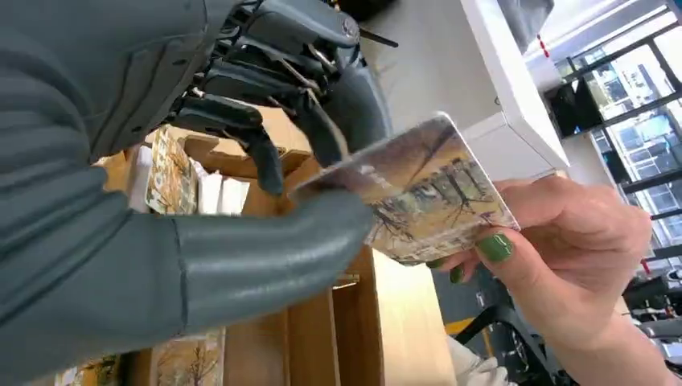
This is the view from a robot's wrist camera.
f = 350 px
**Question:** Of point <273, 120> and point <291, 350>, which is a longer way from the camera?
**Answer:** point <273, 120>

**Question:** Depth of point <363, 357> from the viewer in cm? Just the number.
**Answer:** 24.2

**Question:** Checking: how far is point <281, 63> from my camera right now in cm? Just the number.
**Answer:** 13.2

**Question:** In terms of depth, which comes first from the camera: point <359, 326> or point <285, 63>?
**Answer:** point <285, 63>

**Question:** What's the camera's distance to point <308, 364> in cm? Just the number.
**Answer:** 23.8

